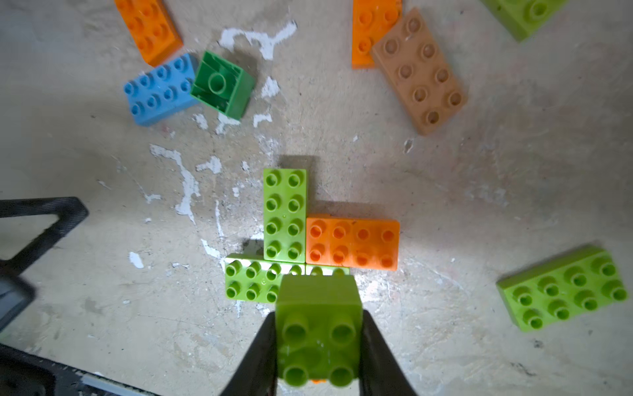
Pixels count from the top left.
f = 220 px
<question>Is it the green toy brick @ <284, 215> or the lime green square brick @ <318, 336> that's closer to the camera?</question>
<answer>the lime green square brick</answer>
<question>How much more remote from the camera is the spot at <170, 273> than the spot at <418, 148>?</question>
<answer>Around 44 mm deeper.</answer>
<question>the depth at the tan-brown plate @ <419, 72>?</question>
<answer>Depth: 139 mm.</answer>
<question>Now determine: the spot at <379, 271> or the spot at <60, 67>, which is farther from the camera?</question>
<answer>Probably the spot at <60, 67>.</answer>
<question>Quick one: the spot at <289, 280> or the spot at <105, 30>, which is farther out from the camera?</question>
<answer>It would be the spot at <105, 30>.</answer>
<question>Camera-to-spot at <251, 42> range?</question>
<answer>I'd estimate 170 mm.</answer>
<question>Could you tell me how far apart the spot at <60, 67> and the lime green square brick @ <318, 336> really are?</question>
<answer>Somewhere around 303 mm.</answer>
